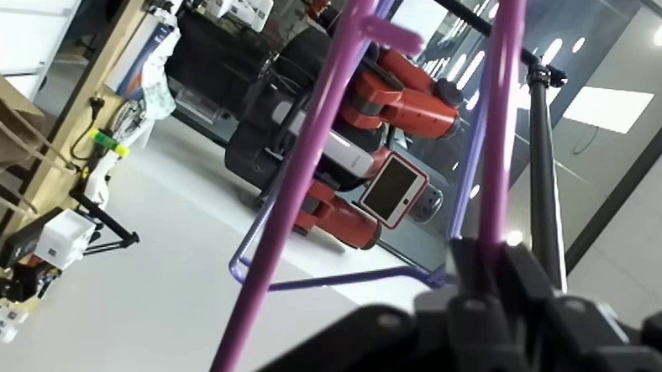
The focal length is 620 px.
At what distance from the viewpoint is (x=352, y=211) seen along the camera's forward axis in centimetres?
254.2

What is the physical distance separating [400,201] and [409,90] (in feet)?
1.50

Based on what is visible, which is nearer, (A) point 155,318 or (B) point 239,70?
(B) point 239,70

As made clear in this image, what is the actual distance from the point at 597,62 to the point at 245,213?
2567 millimetres

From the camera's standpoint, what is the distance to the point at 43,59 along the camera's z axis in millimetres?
1666

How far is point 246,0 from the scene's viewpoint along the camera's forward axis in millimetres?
2070

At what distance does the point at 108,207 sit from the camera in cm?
227.4

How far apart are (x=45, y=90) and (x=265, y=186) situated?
0.90m

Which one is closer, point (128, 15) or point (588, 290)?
point (128, 15)

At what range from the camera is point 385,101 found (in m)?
2.39

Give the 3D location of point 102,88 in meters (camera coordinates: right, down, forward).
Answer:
(-0.621, -0.265, 1.754)

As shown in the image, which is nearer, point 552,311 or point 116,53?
point 552,311

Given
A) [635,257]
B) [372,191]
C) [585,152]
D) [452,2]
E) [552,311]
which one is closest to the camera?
[552,311]

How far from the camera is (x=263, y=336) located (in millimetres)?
2256

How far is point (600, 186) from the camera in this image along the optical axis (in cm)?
345.3

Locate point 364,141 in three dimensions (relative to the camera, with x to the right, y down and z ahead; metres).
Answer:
(0.138, -0.180, 2.511)

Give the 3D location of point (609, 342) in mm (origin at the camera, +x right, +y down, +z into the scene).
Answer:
(51, 29, 108)

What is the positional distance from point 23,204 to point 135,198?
0.52 metres

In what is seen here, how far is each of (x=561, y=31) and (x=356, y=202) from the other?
208.3cm

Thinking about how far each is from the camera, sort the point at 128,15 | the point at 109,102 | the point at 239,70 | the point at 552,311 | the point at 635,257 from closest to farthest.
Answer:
the point at 552,311 → the point at 128,15 → the point at 109,102 → the point at 239,70 → the point at 635,257

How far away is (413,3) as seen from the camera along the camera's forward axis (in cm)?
319.9

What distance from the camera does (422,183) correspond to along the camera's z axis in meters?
2.55

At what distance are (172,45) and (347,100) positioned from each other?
77.3 centimetres
